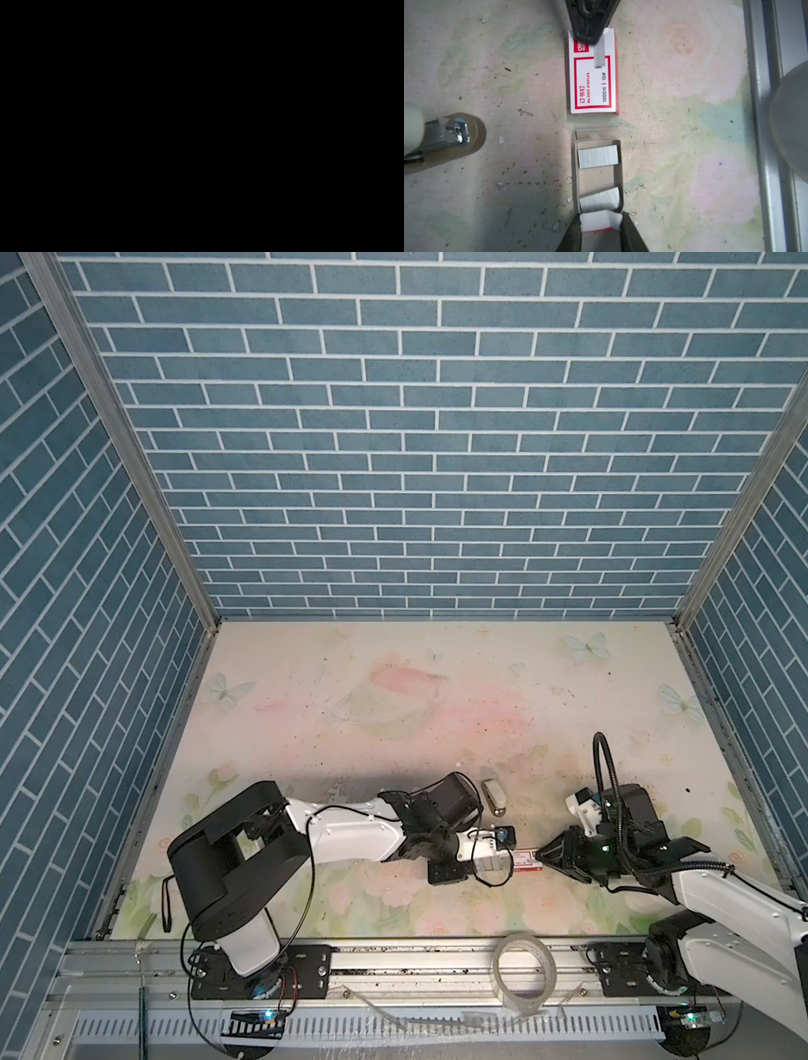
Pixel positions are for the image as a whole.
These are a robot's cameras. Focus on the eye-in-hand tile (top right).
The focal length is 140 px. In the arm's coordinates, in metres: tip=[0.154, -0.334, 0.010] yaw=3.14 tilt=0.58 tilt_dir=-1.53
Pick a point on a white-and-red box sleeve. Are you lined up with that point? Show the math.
White-and-red box sleeve: pixel (592, 87)
Where the gripper would land: (599, 219)
Error right in the picture ≈ -0.004 m
Error up in the picture ≈ 0.080 m
Picture right, in the arm's axes = (cos(yaw), sin(yaw)) = (cos(3.14), sin(3.14)) = (-1.000, 0.002)
Picture up, in the arm's axes = (-sin(yaw), cos(yaw)) = (-0.002, -1.000)
Move = error right * picture right + error up * picture up = -0.004 * (-1.000, 0.002) + 0.080 * (-0.002, -1.000) = (0.004, -0.080) m
Target = tip + move = (0.154, -0.334) + (0.004, -0.080) = (0.158, -0.414) m
Distance to move = sqrt(0.004^2 + (-0.080)^2) = 0.080 m
Lined up (within 0.02 m)? 0.080 >= 0.02, so no
